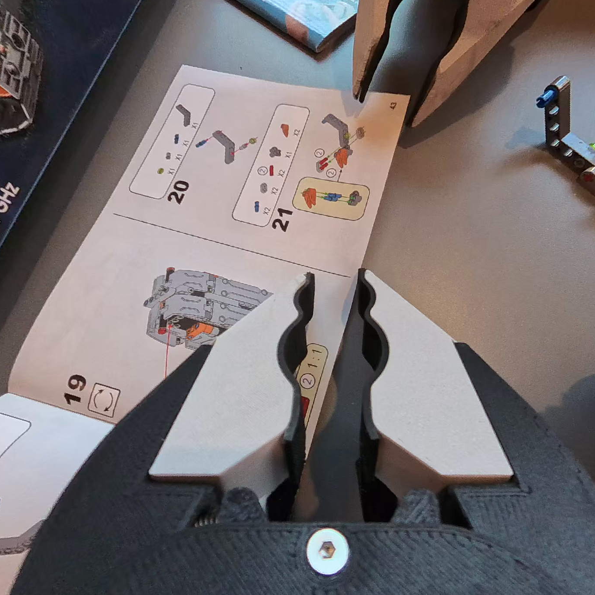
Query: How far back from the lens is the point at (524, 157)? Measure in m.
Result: The camera is 0.167 m from the point at (524, 157).
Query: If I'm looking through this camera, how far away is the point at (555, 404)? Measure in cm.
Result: Estimated at 12.9 cm.
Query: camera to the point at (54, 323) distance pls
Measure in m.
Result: The camera is 0.156 m from the point at (54, 323).
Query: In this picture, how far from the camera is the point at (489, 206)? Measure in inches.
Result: Around 6.3 in.
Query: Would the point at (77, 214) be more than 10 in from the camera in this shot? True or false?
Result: false
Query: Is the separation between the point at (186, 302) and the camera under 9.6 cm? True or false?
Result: false
